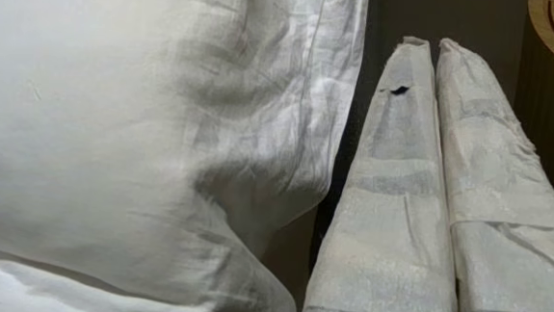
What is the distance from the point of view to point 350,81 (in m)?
0.434

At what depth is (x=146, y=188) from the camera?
28.9 centimetres

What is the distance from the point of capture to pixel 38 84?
0.308m

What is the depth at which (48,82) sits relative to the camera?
0.308 meters

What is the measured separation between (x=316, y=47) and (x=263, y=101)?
0.262ft

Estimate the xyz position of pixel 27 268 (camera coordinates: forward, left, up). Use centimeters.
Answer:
(30.1, 10.8, -4.8)

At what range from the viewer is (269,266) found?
0.414 meters

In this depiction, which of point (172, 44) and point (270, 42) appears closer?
point (172, 44)

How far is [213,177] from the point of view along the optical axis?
31.0cm

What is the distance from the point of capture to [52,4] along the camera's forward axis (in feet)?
1.107

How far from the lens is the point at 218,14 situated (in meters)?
0.350

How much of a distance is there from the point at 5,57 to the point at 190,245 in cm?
12.9

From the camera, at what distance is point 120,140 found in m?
0.295

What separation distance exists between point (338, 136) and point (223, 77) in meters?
0.108

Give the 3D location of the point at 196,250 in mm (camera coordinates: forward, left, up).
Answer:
(294, 35, -42)

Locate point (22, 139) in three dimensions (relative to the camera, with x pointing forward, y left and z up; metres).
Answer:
(0.298, 0.111, 0.009)

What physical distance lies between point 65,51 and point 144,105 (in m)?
0.050

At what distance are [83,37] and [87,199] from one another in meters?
0.085

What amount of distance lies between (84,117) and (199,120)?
52mm
